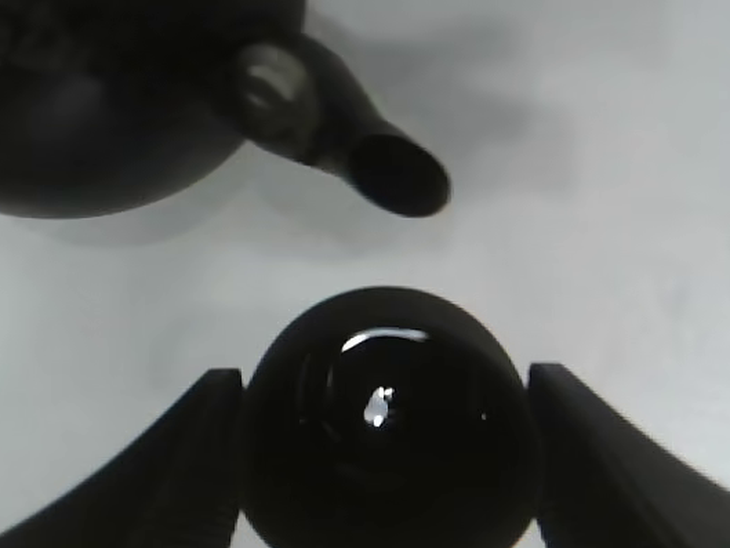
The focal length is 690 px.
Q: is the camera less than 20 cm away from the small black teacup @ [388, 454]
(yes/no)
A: yes
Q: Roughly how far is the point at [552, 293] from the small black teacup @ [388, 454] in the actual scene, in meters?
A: 0.099 m
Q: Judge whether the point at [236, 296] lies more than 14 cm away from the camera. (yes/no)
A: yes
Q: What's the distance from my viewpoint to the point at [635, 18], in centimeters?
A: 18.9 cm
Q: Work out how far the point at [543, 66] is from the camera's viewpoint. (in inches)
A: 7.7 in
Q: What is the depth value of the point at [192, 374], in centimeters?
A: 23.4 cm
